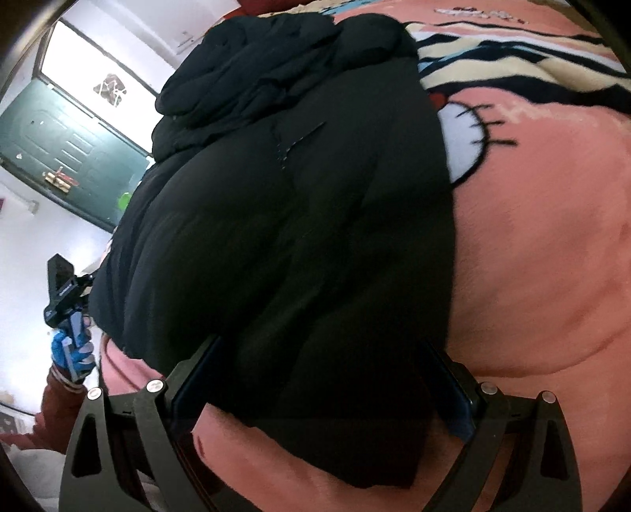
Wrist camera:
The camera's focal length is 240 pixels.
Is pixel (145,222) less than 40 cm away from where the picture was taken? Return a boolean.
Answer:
True
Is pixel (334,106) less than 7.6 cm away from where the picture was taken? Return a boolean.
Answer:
False
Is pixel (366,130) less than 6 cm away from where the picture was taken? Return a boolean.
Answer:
False
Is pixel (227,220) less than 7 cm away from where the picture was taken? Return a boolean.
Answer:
False
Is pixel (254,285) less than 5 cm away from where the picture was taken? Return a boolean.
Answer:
False
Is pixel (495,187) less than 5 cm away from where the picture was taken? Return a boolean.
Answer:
False
